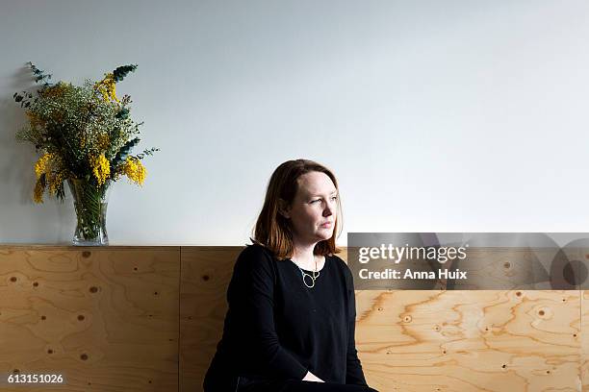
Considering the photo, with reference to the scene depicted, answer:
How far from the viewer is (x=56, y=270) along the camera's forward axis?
7.82 ft

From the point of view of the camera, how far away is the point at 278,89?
269cm

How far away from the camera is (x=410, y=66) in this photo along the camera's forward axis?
269 centimetres

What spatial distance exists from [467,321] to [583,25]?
122cm

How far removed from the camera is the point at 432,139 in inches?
106

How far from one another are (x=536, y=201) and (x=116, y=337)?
5.21 ft

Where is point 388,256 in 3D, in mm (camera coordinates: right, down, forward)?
(326, 209, 2492)

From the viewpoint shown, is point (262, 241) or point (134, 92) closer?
point (262, 241)

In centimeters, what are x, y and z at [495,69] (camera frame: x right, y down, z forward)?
(75, -47, 269)

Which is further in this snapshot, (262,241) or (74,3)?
(74,3)

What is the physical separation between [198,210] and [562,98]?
1.43 m

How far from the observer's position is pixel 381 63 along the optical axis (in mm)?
2693

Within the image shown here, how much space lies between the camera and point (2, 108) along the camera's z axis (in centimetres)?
267

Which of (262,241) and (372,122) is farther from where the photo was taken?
(372,122)

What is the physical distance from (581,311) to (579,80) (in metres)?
0.89

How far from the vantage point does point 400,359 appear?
2.39m

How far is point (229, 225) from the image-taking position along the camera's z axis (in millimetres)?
2668

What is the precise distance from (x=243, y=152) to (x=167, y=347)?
766mm

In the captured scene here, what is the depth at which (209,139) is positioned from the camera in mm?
2682

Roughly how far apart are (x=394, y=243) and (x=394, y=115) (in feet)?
1.59

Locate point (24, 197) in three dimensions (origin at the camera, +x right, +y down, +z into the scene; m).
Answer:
(-1.01, 0.01, 2.67)
